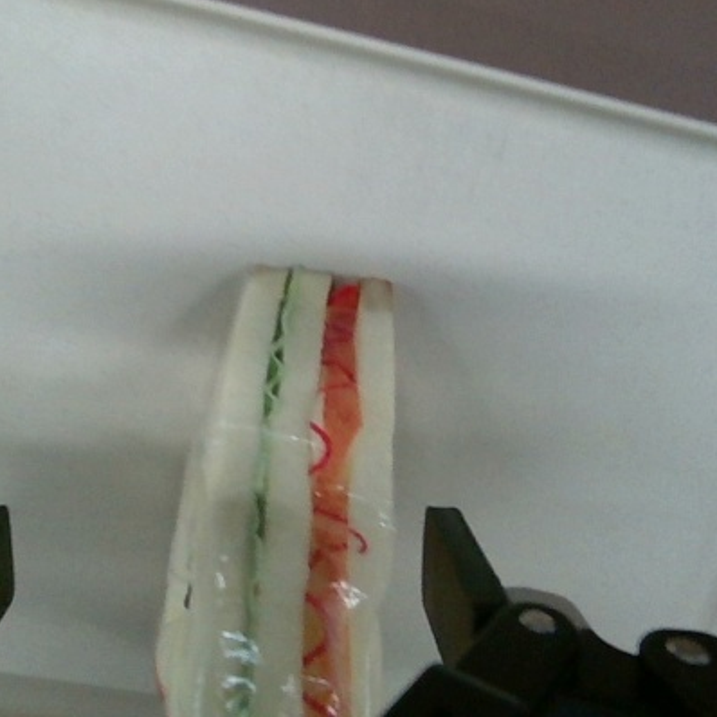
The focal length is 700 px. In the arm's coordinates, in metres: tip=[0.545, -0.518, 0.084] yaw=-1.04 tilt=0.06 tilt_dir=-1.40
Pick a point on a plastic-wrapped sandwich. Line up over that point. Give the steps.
Plastic-wrapped sandwich: at (280, 555)
Going straight down, the gripper lands at: (223, 516)
Offset right in the picture ≈ 0.012 m
Offset up in the picture ≈ -0.007 m
Picture right, in the arm's axes = (cos(yaw), sin(yaw)) = (cos(-1.04), sin(-1.04)) = (0.506, -0.862)
Picture up, in the arm's axes = (-sin(yaw), cos(yaw)) = (0.862, 0.506)
Move = offset right × picture right + offset up × picture up = 0.012 × (0.506, -0.862) + (-0.007) × (0.862, 0.506) = (0.000, -0.014) m
New position = tip + move = (0.545, -0.518) + (0.000, -0.014) = (0.545, -0.532) m
Length of the move = √(0.000² + (-0.014)²) = 0.014 m
Lined up before the move (within 0.02 m)? 0.014 < 0.02, so yes
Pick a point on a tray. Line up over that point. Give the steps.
Tray: at (11, 168)
Going straight down, the gripper lands at: (223, 516)
Offset right in the picture ≈ -0.066 m
Offset up in the picture ≈ 0.081 m
Picture right, in the arm's axes = (cos(yaw), sin(yaw)) = (cos(-1.04), sin(-1.04)) = (0.506, -0.862)
Picture up, in the arm's axes = (-sin(yaw), cos(yaw)) = (0.862, 0.506)
Move = offset right × picture right + offset up × picture up = -0.066 × (0.506, -0.862) + 0.081 × (0.862, 0.506) = (0.036, 0.098) m
New position = tip + move = (0.545, -0.518) + (0.036, 0.098) = (0.581, -0.420) m
Length of the move = √(0.036² + 0.098²) = 0.104 m
Lined up before the move (within 0.02 m)? 0.104 ≥ 0.02, so no
